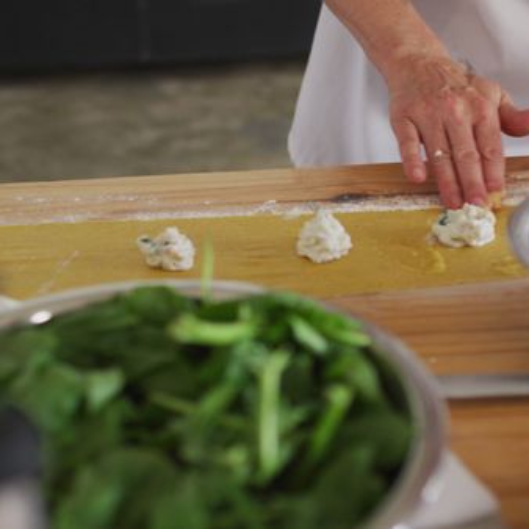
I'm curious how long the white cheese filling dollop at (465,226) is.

Approx. 4.7 cm

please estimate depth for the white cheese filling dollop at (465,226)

Approx. 109.5 cm

